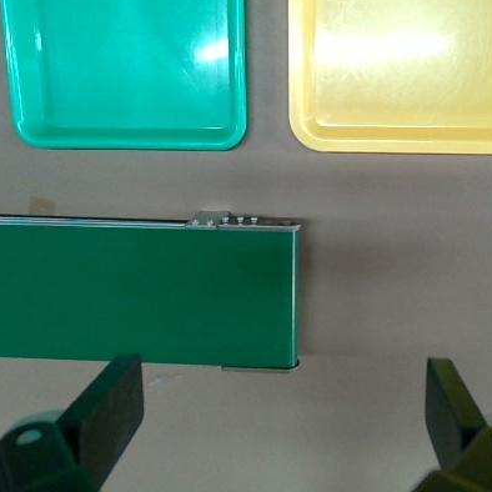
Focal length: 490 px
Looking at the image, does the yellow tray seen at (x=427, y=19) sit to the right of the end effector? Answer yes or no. Yes
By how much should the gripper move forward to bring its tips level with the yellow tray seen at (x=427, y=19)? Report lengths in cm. Roughly 36.1 cm
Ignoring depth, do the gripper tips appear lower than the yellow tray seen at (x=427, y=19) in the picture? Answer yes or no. Yes
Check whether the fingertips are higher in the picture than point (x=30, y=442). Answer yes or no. Yes
